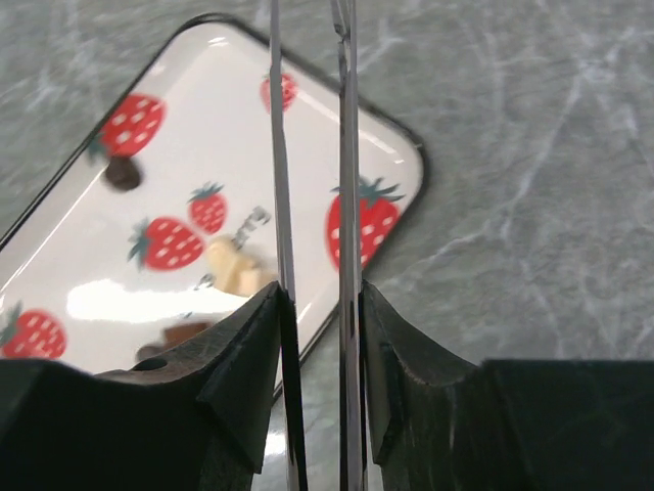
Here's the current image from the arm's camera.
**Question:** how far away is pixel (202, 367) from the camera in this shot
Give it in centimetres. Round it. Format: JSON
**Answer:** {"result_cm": 7}

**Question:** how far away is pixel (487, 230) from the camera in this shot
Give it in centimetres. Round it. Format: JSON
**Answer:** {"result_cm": 33}

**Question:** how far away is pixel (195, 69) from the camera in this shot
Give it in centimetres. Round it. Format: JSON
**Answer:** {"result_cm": 36}

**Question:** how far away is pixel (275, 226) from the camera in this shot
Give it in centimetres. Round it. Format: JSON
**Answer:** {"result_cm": 34}

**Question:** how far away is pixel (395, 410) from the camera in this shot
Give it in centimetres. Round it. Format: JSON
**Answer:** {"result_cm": 6}

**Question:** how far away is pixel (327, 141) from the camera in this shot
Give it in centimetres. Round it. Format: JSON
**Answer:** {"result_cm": 35}

